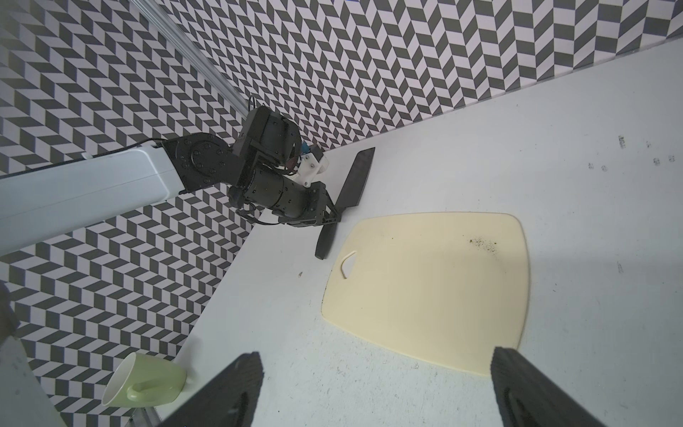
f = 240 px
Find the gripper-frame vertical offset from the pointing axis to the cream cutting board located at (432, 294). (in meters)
down by 0.126 meters
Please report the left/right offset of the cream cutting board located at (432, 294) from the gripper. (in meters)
right by 0.102 meters
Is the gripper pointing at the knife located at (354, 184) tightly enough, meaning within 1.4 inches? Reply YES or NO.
NO
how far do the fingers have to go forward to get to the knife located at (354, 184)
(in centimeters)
42.6 centimeters
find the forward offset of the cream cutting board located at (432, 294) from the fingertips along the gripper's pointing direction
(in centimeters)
16.7 centimeters
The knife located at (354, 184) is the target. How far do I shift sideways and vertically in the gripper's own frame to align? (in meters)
right by 0.010 meters, down by 0.082 meters
